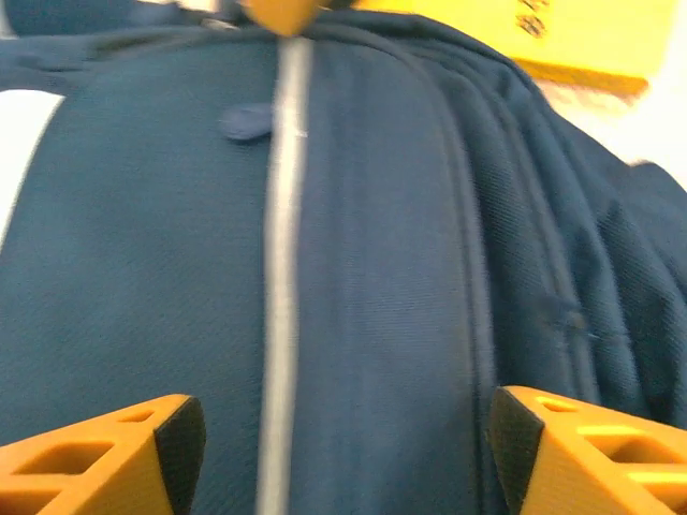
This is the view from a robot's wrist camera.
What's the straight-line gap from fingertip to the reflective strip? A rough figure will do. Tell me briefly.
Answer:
The straight-line distance between the gripper tips and the reflective strip is 5 cm.
